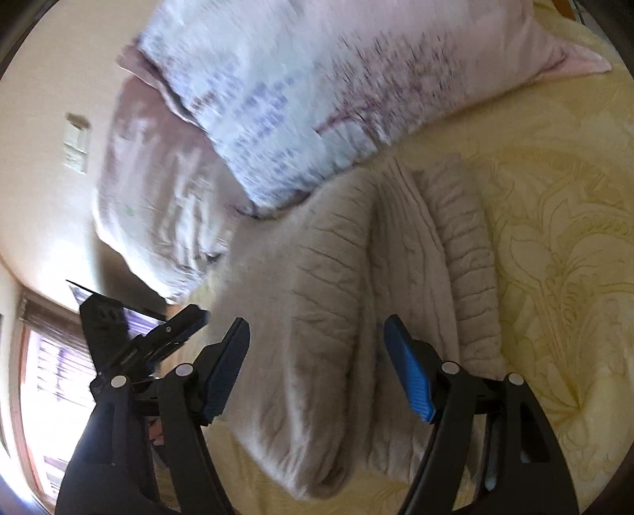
The distance from the camera to the point at (146, 110) is 24.7 cm.
The estimated depth of the point at (244, 340) from the camera is 10.9 cm.
Depth comparison of the point at (144, 289) and the point at (112, 258): the farther is the point at (144, 289).
The point at (202, 292) has a depth from the camera of 49.4 cm.
From the viewpoint of this photo, the point at (221, 399) is 7.4 cm away.
The camera is separated from the point at (452, 373) by 6.9 cm.
